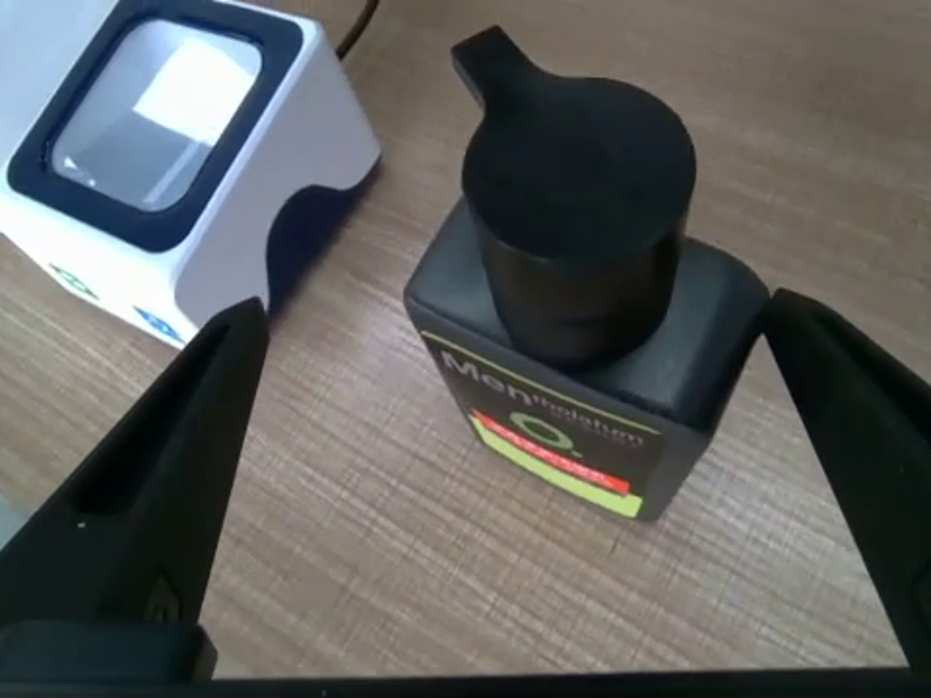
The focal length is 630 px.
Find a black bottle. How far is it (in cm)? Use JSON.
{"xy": [584, 313], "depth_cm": 9.6}
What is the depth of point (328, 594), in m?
0.21
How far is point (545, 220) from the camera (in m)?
0.09
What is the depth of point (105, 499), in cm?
7.9
